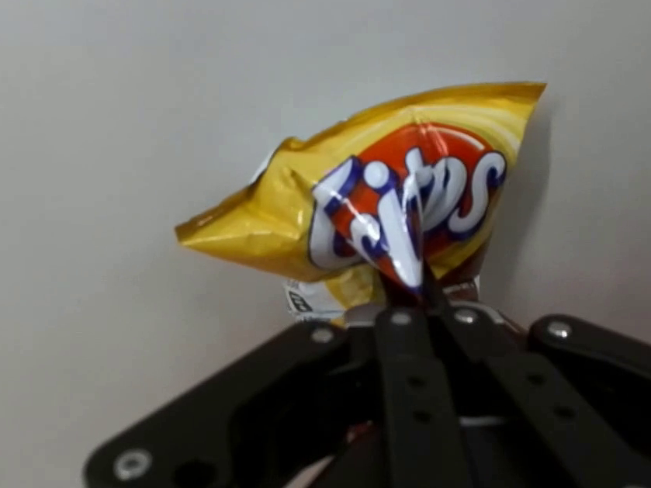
Next, the distance between point [515, 120] and the yellow packet at [418, 185]. [m] Format: JSON

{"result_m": 0.035}

Depth of the yellow packet at [418, 185] from the viewer? [m] Format: JSON

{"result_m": 0.156}

Tell me the distance between the camera and point [515, 120]. [m] Format: JSON

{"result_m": 0.164}

What's the depth to point [451, 221]? [m] Format: JSON

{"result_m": 0.163}

If I'm looking through this camera, how far away is point [7, 160]? [m] Format: JSON

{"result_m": 0.208}

